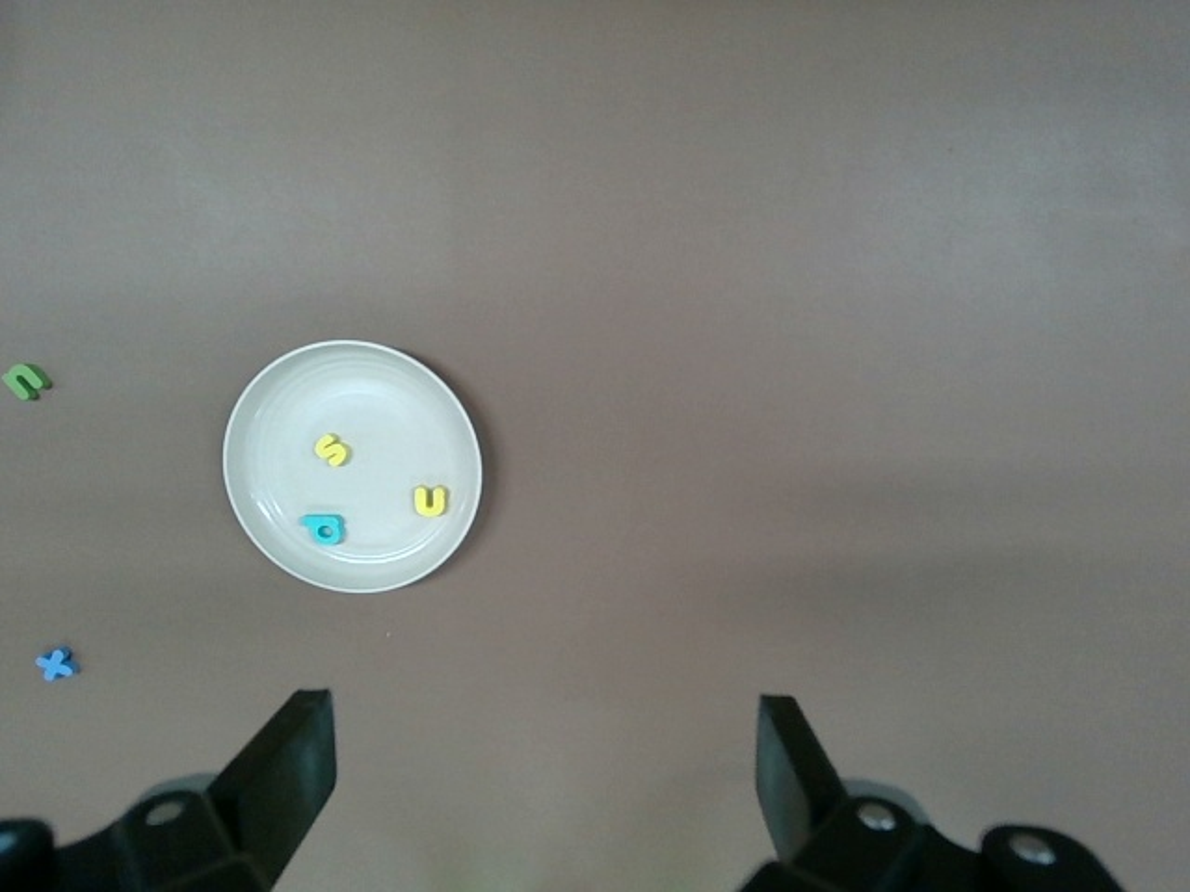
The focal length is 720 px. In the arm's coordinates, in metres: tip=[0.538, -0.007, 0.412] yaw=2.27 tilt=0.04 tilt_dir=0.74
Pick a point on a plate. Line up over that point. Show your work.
Plate: pixel (354, 469)
Going straight down, the gripper lands at: (580, 444)
Offset right in the image ≈ -0.180 m
Offset up in the image ≈ -0.016 m
Image right, in the arm's axes = (cos(yaw), sin(yaw)) = (cos(2.27), sin(2.27)) = (-0.644, 0.765)
Image up, in the arm's axes = (-sin(yaw), cos(yaw)) = (-0.765, -0.644)
Move = offset right × image right + offset up × image up = -0.180 × (-0.644, 0.765) + (-0.016) × (-0.765, -0.644) = (0.128, -0.127) m
Target = tip + move = (0.538, -0.007) + (0.128, -0.127) = (0.666, -0.134) m
Length of the move = √(0.128² + (-0.127)²) = 0.180 m
Lined up to begin with (within 0.02 m)? 0.180 ≥ 0.02, so no
